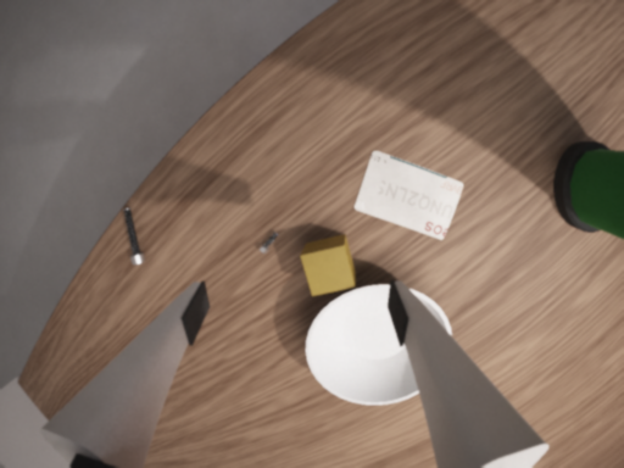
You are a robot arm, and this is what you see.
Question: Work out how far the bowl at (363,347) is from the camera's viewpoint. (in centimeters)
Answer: around 30.2 centimeters

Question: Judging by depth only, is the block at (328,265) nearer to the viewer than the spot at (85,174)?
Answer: yes

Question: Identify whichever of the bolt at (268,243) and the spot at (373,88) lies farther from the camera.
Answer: the bolt at (268,243)

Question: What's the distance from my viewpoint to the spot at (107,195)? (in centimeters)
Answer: around 104.7 centimeters

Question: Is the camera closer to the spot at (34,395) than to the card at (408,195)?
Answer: no

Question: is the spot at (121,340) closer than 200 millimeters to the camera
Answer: no

